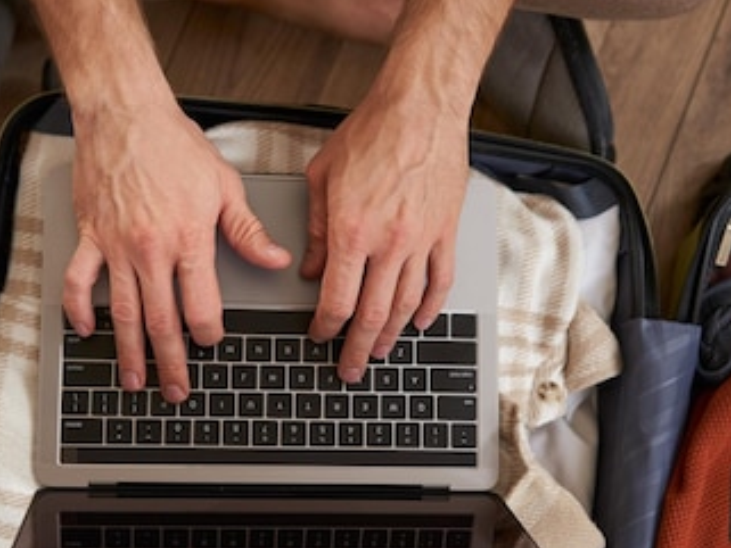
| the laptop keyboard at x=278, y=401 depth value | 1.19 m |
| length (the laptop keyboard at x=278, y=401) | 0.27 m |
